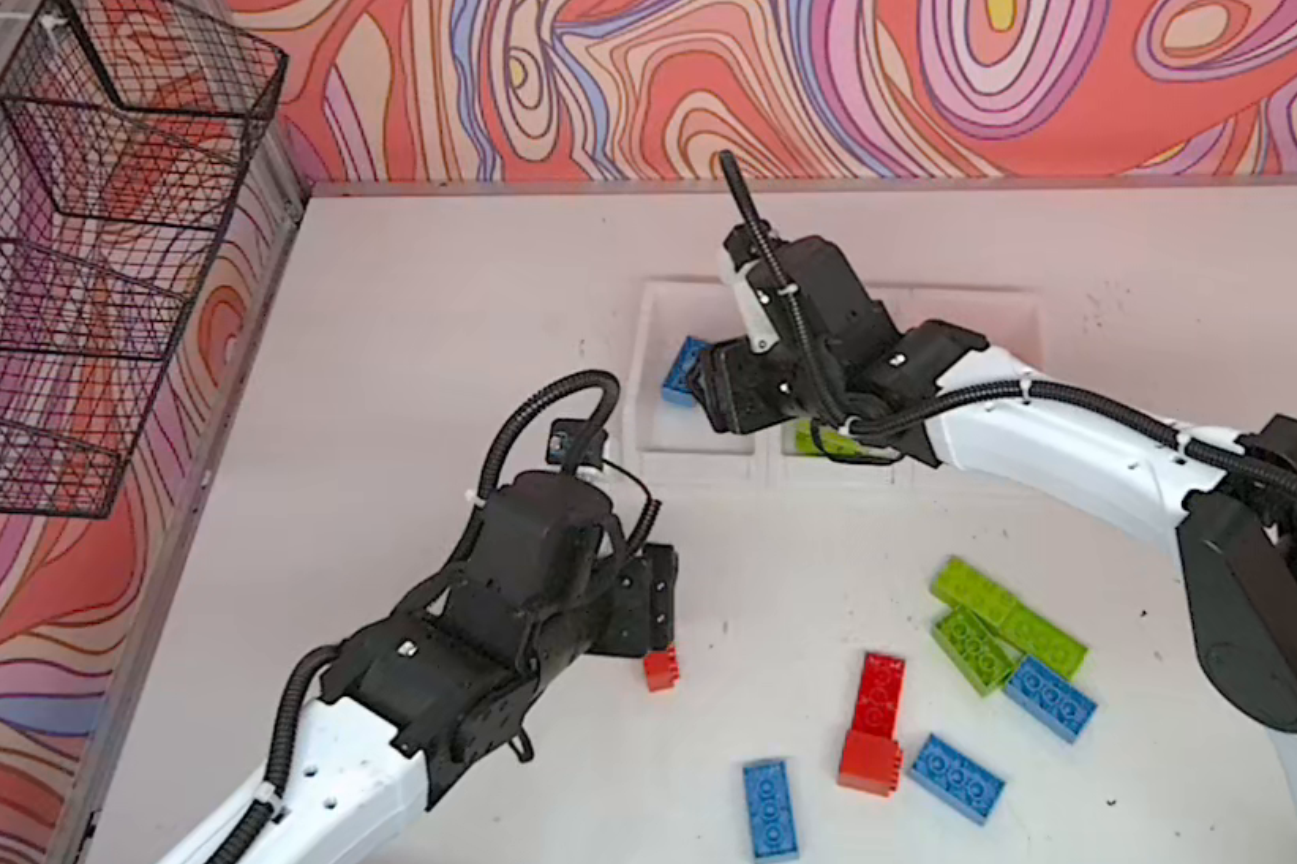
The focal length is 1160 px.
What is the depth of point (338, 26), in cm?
112.6
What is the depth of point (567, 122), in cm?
121.7
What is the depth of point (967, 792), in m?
0.825
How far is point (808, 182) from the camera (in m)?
1.279
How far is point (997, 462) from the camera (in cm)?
65.5
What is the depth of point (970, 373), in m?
0.678
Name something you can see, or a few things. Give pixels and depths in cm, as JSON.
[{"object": "green lego pile", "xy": [983, 661], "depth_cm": 88.8}, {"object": "blue lego under pile", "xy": [1043, 694], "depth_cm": 87.1}, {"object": "blue lego", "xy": [773, 809], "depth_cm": 81.3}, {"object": "green lego long", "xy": [1022, 629], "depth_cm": 92.0}, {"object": "blue lego", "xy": [972, 788], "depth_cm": 82.4}]
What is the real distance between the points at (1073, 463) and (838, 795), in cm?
37.7
